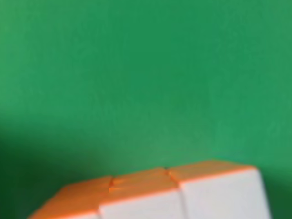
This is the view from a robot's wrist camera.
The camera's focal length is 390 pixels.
- the cube seen at column 162, row 214 side-to-side offset (m): right: 0.003
- depth of the cube seen at column 162, row 214 (m): 0.094
